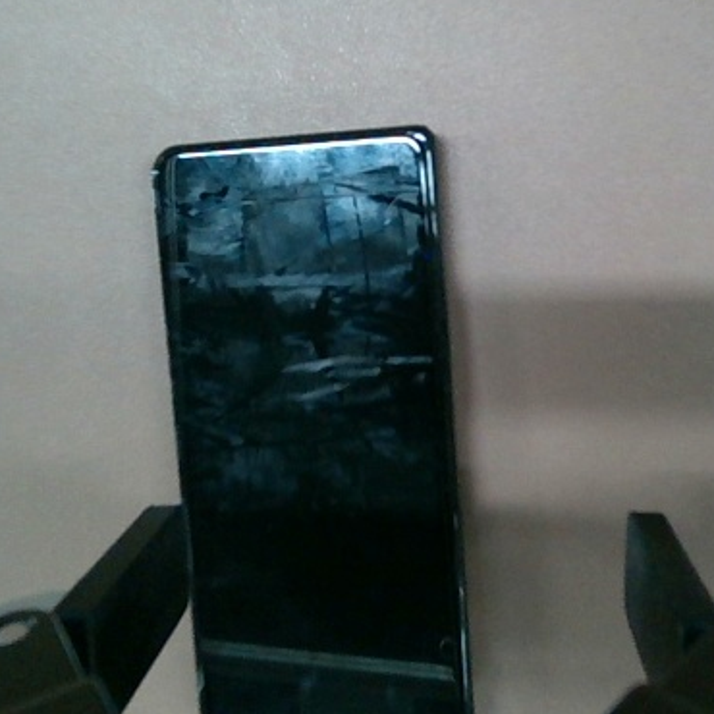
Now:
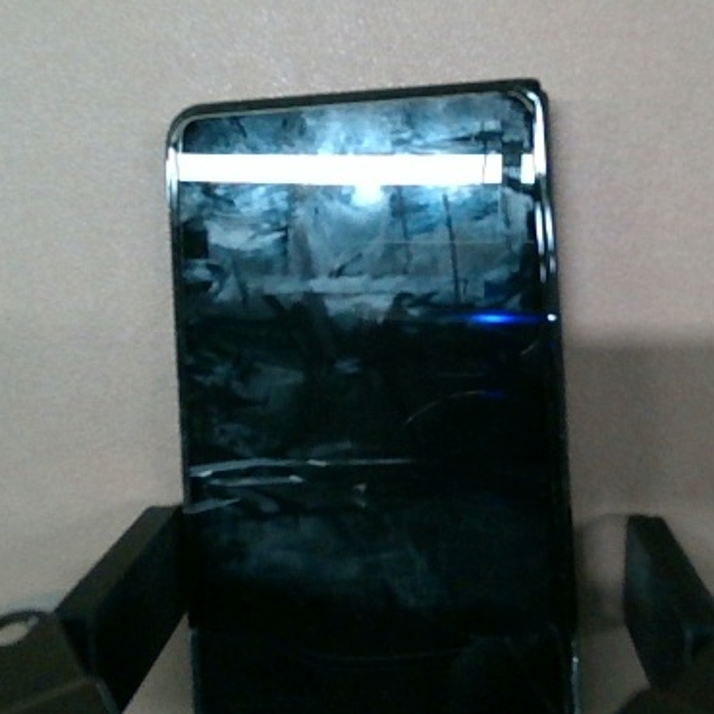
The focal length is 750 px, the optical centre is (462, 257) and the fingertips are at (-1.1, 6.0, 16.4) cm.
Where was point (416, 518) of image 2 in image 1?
[341, 447]
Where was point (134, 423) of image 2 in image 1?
[129, 373]
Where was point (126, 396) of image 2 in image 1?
[121, 346]
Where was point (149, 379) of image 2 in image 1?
[142, 334]
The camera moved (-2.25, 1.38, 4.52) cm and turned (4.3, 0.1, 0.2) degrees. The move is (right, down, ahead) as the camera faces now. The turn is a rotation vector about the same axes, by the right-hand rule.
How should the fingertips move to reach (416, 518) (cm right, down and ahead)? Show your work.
Same point in image 1: (341, 447)
Lens distortion: small
Corrected for the turn = (341, 447) rotated by (-4.3, -0.1, -0.2) degrees = (338, 509)
Parallax in x = 338 − 416 = -78 px
Pixels from centre = 338 − 462 = -124 px
Depth = (focal length × move right − pixels from centre × move ahead) / parallax = (750 × (-2.25) − (-124) × 4.52) / (-78) = (-1687.5 − (-560.48)) / (-78) = -1127.02 / (-78) = 14.4 cm
Right of the camera = (x − centre x) × depth / focal length = (416 − 462) × 14.4 / 750 = -0.9 cm
Down from the camera = (y − centre y) × depth / focal length = (518 − 257) × 14.4 / 750 = 5.0 cm
Offset = (right, down, depth) − fingertips = (-0.9, 5.0, 14.4) − (-1.1, 6.0, 16.4) = (0.2, -1.0, -2.0) cm
Between the fingers? maybe
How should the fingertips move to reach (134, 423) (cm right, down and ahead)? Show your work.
Same point in image 1: (129, 373)
Lens distortion: small
Corrected for the turn = (129, 373) rotated by (-4.3, -0.1, -0.2) degrees = (123, 433)
Parallax in x = 123 − 134 = -11 px
Pixels from centre = 123 − 462 = -339 px
Depth = (focal length × move right − pixels from centre × move ahead) / parallax = (750 × (-2.25) − (-339) × 4.52) / (-11) = (-1687.5 − (-1532.28)) / (-11) = -155.22 / (-11) = 14.1 cm
Right of the camera = (x − centre x) × depth / focal length = (134 − 462) × 14.1 / 750 = -6.2 cm
Down from the camera = (y − centre y) × depth / focal length = (423 − 257) × 14.1 / 750 = 3.1 cm
Offset = (right, down, depth) − fingertips = (-6.2, 3.1, 14.1) − (-1.1, 6.0, 16.4) = (-5.1, -2.9, -2.3) cm
Between the fingers? no
